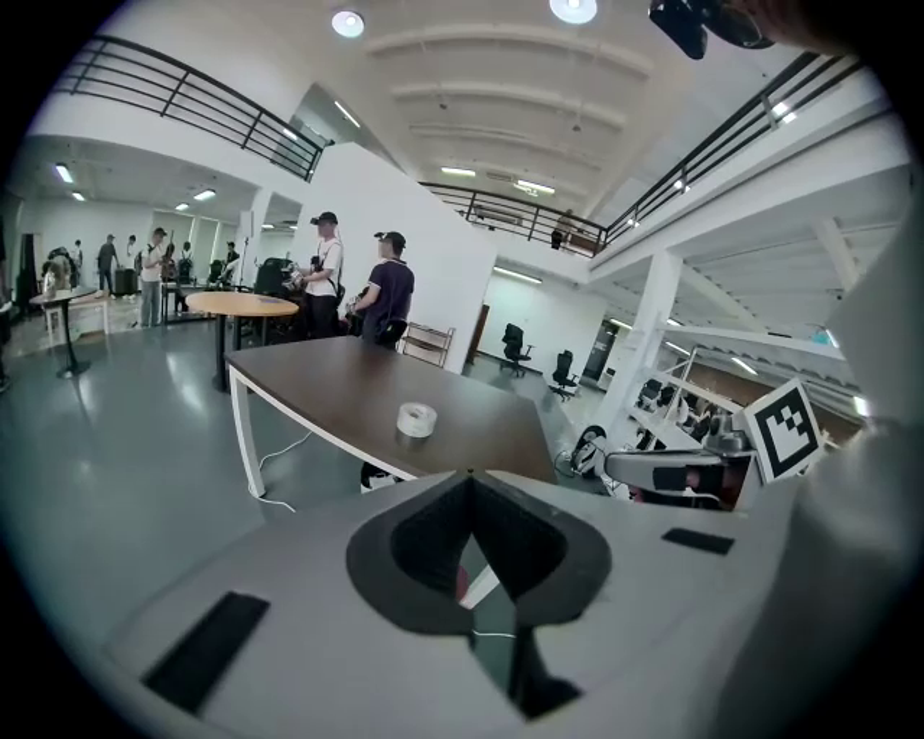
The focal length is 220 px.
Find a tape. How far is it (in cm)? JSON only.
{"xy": [416, 419], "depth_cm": 58.9}
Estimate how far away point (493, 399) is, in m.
1.062
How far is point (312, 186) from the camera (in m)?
3.035
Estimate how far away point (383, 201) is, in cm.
294.3
